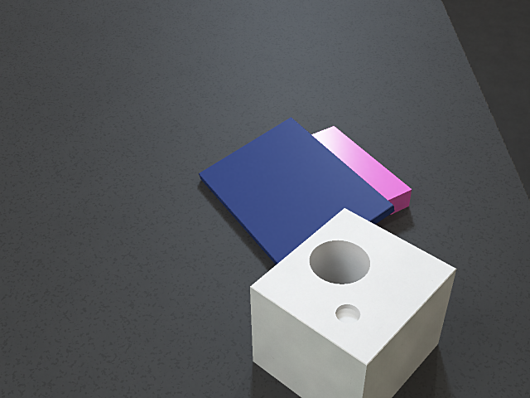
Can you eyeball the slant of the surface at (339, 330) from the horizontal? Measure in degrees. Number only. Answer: 0
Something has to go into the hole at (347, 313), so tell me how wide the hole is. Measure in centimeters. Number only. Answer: 1.5
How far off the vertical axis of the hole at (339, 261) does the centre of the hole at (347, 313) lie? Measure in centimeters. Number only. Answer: 4.2
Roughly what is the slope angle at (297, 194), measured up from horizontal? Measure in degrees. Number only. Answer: 14
